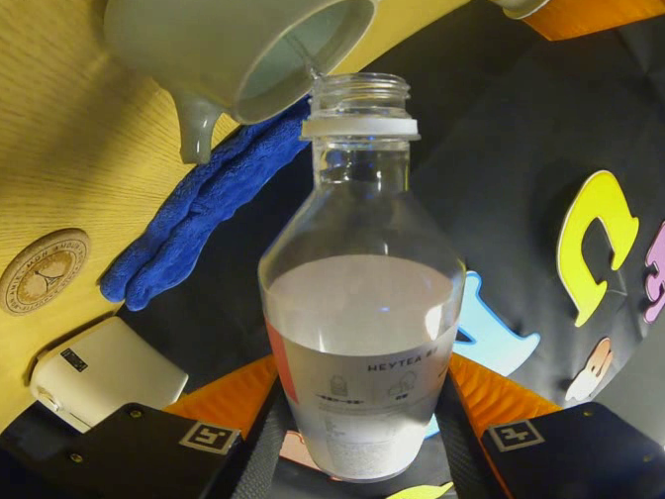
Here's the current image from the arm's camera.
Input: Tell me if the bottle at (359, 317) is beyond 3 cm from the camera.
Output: Yep.
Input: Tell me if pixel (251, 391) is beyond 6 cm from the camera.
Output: Yep.
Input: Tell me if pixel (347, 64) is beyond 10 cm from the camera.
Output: Yep.
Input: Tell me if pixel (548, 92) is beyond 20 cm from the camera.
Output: Yep.
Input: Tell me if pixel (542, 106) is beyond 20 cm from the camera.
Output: Yep.
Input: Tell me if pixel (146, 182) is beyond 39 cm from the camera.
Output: Nope.
